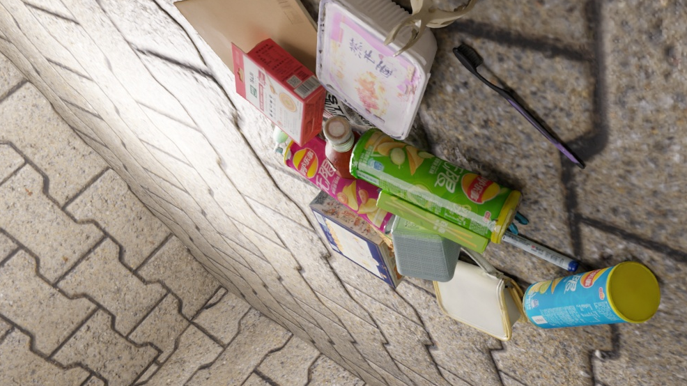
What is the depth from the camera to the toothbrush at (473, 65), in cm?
66.1
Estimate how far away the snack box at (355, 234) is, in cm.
127.3
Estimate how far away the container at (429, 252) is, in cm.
95.3
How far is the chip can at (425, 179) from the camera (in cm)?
81.5
